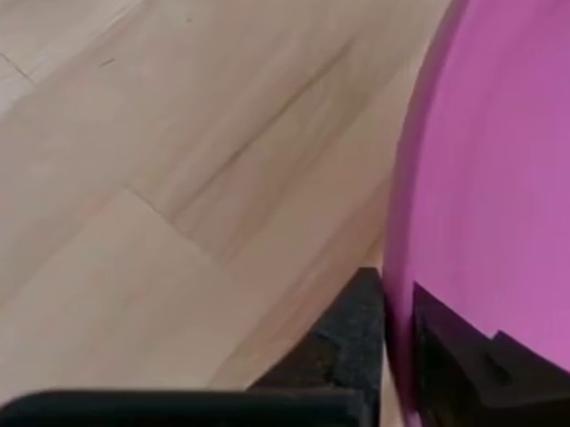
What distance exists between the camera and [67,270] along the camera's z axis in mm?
180

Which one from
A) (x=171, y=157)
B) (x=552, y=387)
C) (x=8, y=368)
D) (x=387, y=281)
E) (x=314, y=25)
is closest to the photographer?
(x=552, y=387)

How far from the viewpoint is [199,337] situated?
188 mm

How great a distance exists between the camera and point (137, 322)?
0.18 meters

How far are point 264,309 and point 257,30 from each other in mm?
114

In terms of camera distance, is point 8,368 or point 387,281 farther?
point 8,368

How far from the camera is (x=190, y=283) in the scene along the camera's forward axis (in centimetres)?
19.0

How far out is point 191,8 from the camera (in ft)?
0.67

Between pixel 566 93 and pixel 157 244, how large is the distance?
0.463 ft

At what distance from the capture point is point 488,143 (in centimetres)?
11.4

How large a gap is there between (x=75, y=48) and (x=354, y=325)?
16.2 cm

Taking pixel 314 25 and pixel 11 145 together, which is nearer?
pixel 11 145

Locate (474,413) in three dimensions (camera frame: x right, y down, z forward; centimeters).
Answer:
(2.3, 2.4, 5.9)

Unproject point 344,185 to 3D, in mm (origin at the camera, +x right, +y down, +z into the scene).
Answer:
(25, -12, 211)

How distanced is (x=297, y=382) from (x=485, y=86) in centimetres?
8.1

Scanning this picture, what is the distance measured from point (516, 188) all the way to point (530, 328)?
36 millimetres

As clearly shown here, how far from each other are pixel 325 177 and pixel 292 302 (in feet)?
0.17

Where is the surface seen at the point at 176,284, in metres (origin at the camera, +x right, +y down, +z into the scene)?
(-0.039, 0.026, 0.188)

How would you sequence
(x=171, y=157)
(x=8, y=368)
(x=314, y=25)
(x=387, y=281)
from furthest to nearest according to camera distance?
(x=314, y=25)
(x=171, y=157)
(x=8, y=368)
(x=387, y=281)

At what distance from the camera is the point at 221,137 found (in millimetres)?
200

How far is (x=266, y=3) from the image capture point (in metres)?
0.21

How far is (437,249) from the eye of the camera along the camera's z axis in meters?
0.11

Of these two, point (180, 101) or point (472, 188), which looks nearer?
point (472, 188)
